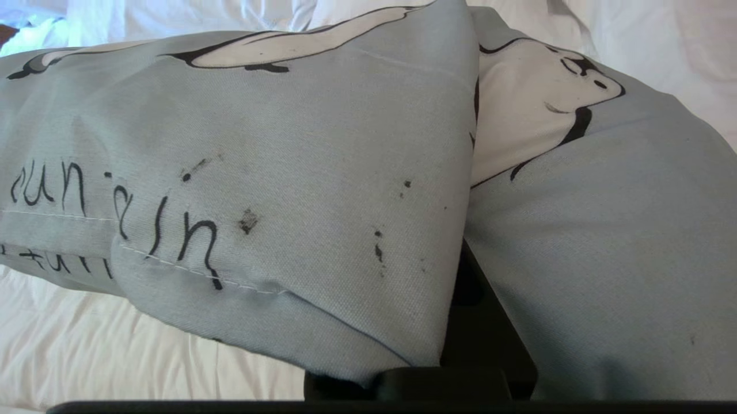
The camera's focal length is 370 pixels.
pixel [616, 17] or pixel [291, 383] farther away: Pixel [616, 17].
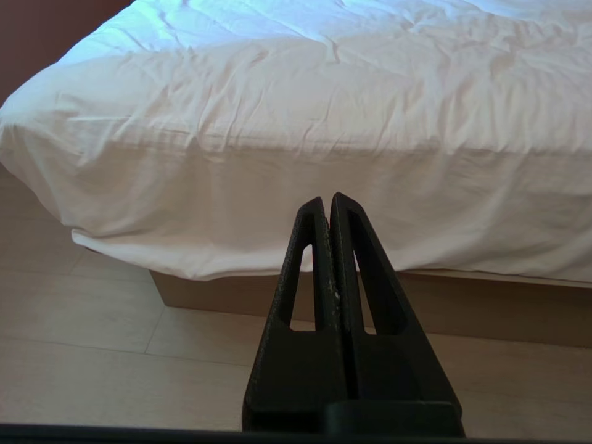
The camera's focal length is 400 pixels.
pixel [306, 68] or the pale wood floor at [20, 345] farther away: The pale wood floor at [20, 345].
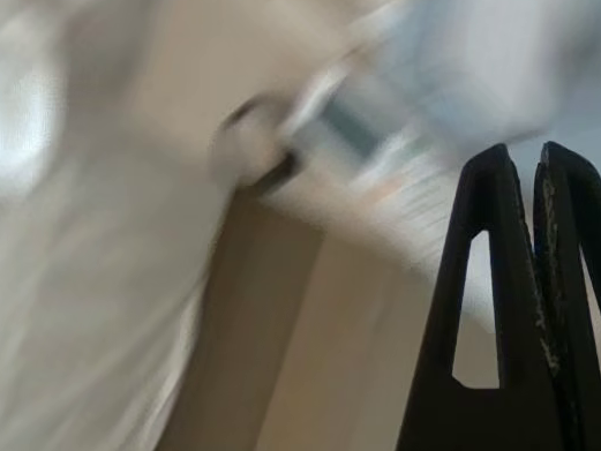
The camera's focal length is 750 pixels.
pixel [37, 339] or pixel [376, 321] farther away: Pixel [376, 321].
